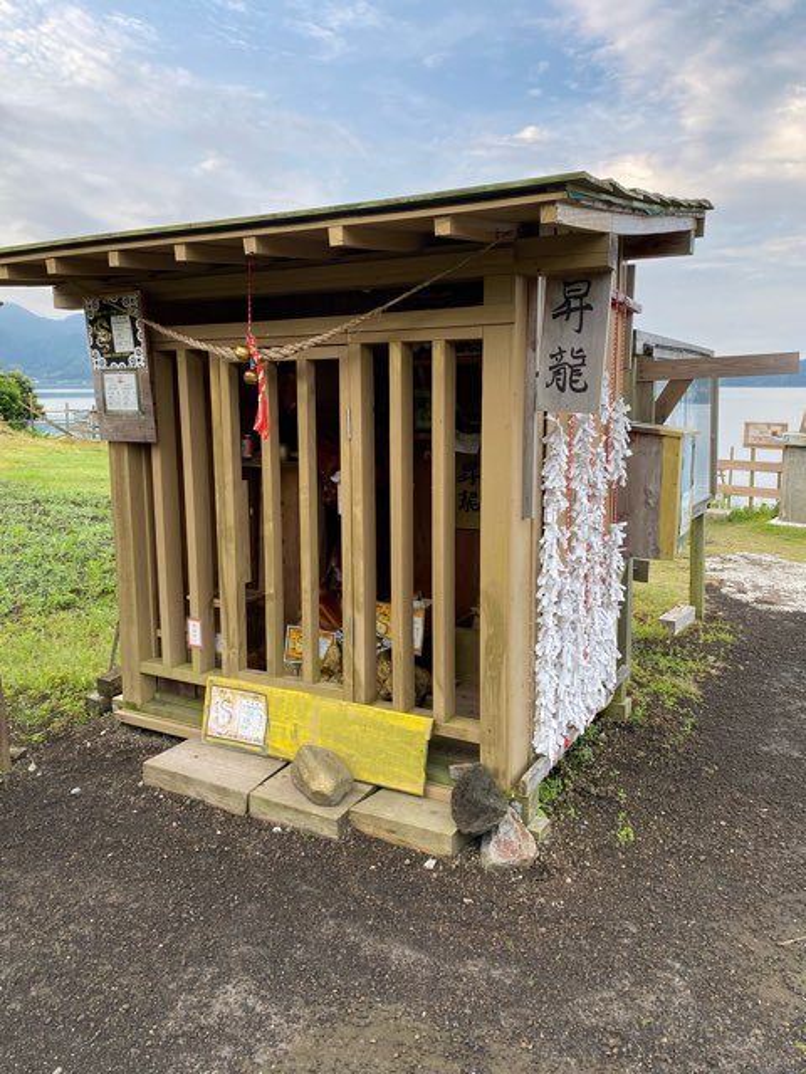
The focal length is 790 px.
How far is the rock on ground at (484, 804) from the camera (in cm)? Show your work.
Opposite edges: (477, 763), (476, 837)
True size ~ 34.8 cm
Size in pixels = sqrt((477 - 476)**2 + (837 - 763)**2) = 74 px
Depth = focal length * true size / size in pixels = 790 * 34.8 / 74 = 371.5 cm
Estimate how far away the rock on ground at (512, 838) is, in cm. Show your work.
Opposite edges: (509, 806), (509, 869)
True size ~ 29.4 cm
Size in pixels = 869 - 806 = 63 px
Depth = focal length * true size / size in pixels = 790 * 29.4 / 63 = 368.7 cm
